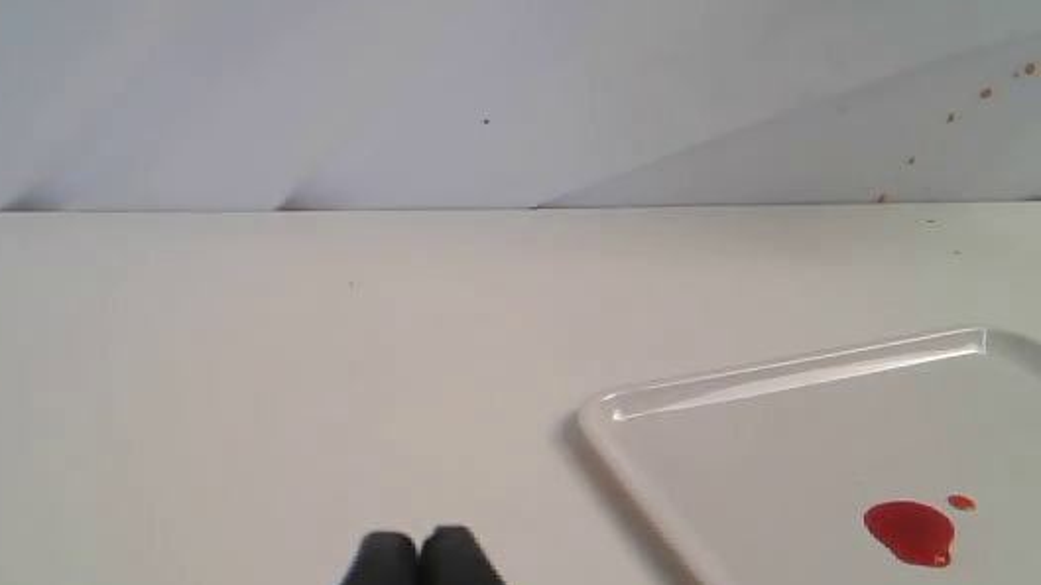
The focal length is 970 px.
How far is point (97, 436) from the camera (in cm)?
45.3
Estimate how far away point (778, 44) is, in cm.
60.6
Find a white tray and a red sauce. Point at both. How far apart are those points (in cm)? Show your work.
White tray: pixel (758, 463), depth ≈ 42.1 cm
Red sauce: pixel (912, 530), depth ≈ 38.4 cm
Offset across the image ≈ 5.1 cm
Depth offset = 42.1 - 38.4 = 3.7 cm
Straight-line distance = sqrt(offset across the image^2 + depth offset^2) = sqrt(5.1^2 + 3.7^2) = 6.3 cm
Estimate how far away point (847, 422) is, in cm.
44.4
